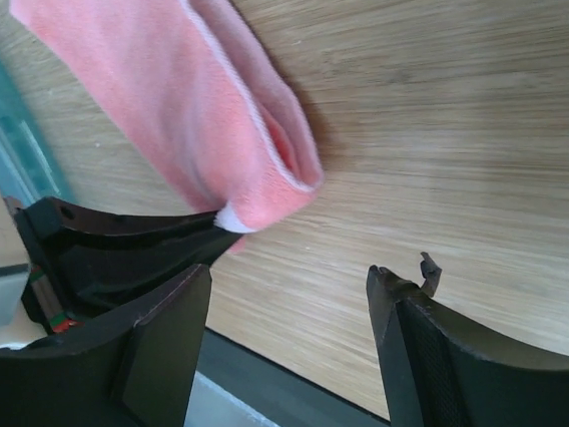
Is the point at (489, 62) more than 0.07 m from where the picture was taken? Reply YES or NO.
YES
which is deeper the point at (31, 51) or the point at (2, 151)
The point at (2, 151)
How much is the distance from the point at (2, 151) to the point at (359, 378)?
About 0.586 m
